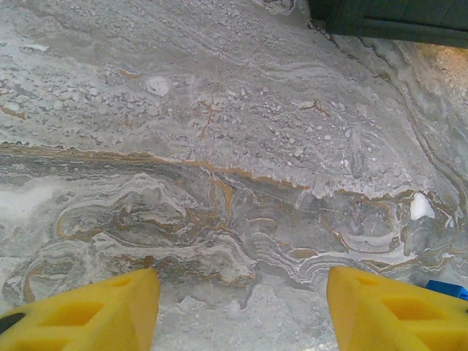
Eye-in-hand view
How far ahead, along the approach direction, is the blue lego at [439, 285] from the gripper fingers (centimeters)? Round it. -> 6 centimeters
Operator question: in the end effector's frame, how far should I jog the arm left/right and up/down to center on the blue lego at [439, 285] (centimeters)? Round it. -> right 12 centimeters and down 6 centimeters
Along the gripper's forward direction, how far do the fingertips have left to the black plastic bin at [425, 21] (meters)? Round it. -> 0.12 meters
